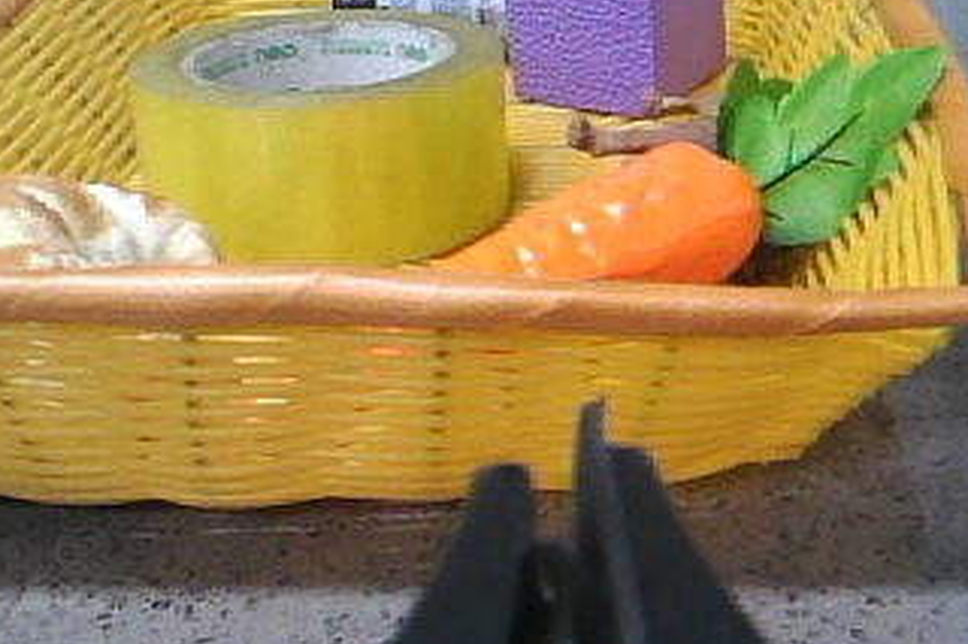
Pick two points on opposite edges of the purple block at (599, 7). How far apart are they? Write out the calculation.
True span: about 8.0 cm
Opposite edges: (506, 7), (724, 7)
Span in the image = 724 - 506 = 218 px
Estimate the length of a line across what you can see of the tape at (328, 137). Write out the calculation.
True span: about 10.3 cm
Opposite edges: (137, 136), (503, 136)
Span in the image = 503 - 137 = 366 px
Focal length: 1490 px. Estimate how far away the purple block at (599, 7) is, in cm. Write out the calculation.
Depth = focal length * true span / span in the image = 1490 * 8.0 / 218 = 54.7 cm
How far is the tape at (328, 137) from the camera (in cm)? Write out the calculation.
Depth = focal length * true span / span in the image = 1490 * 10.3 / 366 = 41.9 cm
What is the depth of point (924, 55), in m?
0.35
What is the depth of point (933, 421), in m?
0.34
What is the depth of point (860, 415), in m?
0.34
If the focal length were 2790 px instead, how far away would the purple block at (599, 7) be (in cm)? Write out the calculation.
Depth = focal length * true span / span in the image = 2790 * 8.0 / 218 = 102.4 cm
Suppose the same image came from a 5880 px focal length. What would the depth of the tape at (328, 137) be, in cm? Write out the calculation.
Depth = focal length * true span / span in the image = 5880 * 10.3 / 366 = 165.5 cm
